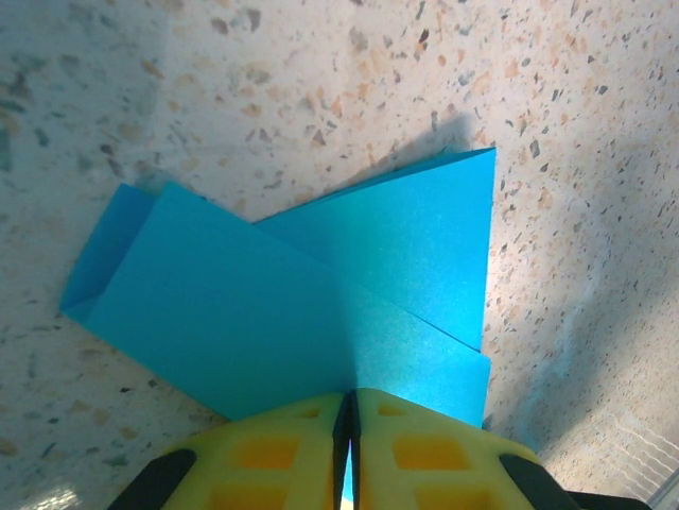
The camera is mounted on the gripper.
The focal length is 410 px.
Query: How much do I need to move up or down, in my own frame, to center the gripper on the plane at x=318, y=287?
Result: Up: 34mm.
Query: Work out how far left or right the plane at x=318, y=287 is from the claw.
Result: Left: 5mm.
